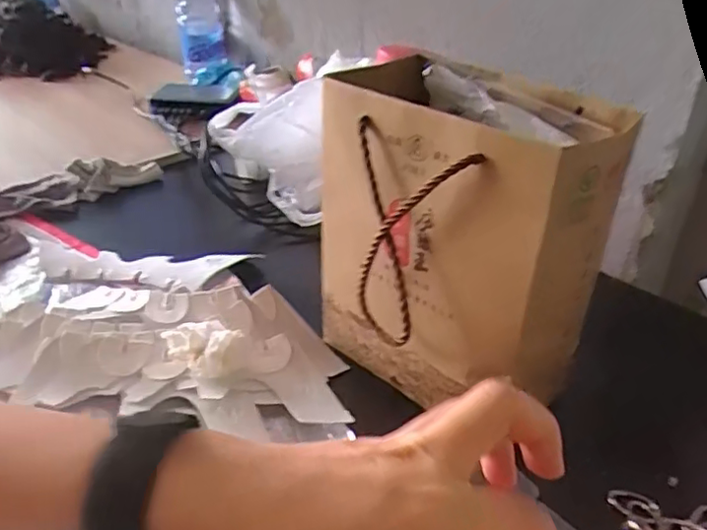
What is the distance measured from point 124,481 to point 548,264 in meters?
0.24

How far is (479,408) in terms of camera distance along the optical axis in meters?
0.23

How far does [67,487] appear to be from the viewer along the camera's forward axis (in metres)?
0.21

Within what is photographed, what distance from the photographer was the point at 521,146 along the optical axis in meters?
0.31

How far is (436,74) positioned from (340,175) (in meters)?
0.10

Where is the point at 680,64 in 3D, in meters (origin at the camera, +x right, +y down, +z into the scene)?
(0.257, -0.158, 0.486)

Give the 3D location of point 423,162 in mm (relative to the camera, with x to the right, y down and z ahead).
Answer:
(41, -60, 359)

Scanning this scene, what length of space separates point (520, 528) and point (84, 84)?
1.01 m

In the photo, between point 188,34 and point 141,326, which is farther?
point 188,34

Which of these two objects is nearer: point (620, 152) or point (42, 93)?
point (620, 152)

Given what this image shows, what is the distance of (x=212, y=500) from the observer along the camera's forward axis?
0.682 feet

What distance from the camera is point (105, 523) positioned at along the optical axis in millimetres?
201

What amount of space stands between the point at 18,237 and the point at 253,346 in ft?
1.01

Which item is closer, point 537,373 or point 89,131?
point 537,373

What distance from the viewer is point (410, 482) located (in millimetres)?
212

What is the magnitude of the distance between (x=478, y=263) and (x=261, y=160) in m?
0.42

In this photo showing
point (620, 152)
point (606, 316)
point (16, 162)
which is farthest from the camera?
point (16, 162)

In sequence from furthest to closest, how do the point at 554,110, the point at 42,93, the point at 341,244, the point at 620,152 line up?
1. the point at 42,93
2. the point at 341,244
3. the point at 554,110
4. the point at 620,152

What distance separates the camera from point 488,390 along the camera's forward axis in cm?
24.0

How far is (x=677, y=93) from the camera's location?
1.635 ft

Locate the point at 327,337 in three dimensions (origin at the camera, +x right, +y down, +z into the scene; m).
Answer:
(-0.021, 0.059, 0.506)

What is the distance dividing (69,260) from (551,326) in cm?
44.6

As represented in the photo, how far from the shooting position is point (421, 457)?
0.737 ft
